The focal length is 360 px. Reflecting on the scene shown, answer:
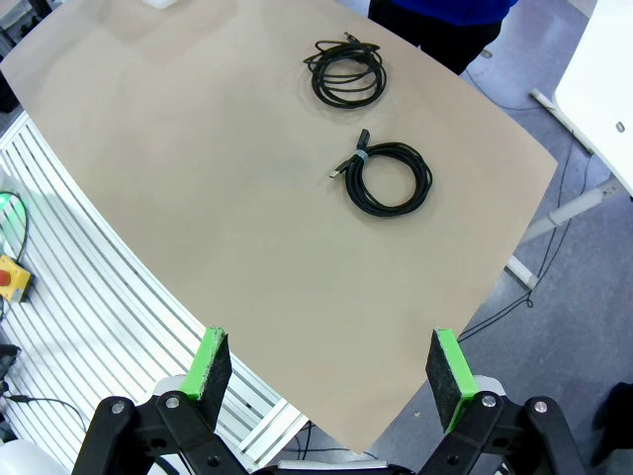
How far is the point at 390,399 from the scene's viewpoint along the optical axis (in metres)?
0.447

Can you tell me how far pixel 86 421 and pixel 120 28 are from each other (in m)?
0.824

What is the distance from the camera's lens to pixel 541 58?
5.775 ft

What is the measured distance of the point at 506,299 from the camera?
1419mm

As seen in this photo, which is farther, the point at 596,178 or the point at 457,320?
the point at 596,178

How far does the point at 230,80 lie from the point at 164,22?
0.252m

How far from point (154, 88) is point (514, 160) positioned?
2.109ft

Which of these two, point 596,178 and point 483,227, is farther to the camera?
point 596,178

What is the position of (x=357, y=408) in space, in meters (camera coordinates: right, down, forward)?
(0.056, 0.216, 0.443)

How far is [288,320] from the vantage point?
468mm

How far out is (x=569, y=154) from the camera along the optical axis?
1.616 meters

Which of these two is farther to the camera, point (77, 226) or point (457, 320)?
point (77, 226)

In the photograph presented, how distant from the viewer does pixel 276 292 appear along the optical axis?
1.561 feet

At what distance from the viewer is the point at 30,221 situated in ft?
2.091

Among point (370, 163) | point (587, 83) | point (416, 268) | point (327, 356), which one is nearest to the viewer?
point (327, 356)

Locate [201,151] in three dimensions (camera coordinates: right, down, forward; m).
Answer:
(-0.177, -0.145, 0.521)

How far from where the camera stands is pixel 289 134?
532 millimetres

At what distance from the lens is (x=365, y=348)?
0.462 meters

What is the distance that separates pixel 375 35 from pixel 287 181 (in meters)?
0.352

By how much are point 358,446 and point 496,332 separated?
47.43 inches

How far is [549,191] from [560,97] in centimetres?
117.3

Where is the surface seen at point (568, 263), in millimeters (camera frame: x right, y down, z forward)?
(1254, 86, 1467)

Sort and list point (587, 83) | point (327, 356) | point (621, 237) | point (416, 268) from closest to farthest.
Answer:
point (327, 356) → point (416, 268) → point (587, 83) → point (621, 237)
